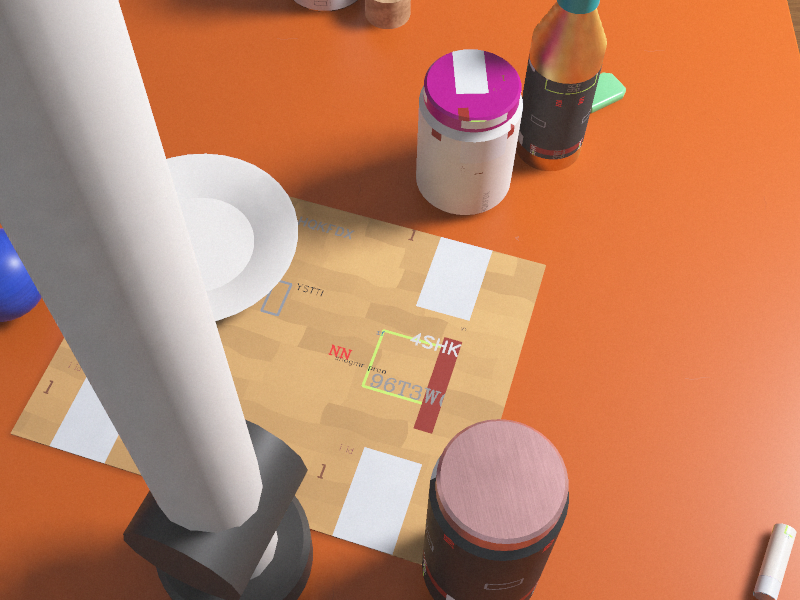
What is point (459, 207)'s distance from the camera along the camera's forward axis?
2.604 ft

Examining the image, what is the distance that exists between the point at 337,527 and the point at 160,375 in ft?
1.016

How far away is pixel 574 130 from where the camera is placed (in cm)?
79.5

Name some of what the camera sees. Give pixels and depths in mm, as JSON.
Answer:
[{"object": "jar", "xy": [468, 131], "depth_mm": 723}]

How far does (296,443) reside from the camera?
2.311 feet

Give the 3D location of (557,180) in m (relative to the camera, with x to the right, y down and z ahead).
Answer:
(0.127, -0.096, 0.828)

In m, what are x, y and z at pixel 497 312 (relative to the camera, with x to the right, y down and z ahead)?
(0.072, 0.009, 0.761)

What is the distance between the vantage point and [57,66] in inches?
10.16

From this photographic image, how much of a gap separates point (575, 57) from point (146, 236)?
47.3cm

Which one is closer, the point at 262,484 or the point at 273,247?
the point at 262,484

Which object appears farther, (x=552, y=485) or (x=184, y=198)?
(x=184, y=198)

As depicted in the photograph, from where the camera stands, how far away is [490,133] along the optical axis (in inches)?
28.67

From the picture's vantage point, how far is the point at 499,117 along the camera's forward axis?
71.7cm

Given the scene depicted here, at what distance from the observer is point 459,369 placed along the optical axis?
28.97 inches

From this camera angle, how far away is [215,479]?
1.598ft

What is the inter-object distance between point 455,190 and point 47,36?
21.37 inches

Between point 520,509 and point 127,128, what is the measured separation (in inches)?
12.14

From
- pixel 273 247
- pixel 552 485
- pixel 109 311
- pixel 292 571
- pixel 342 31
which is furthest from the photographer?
pixel 342 31
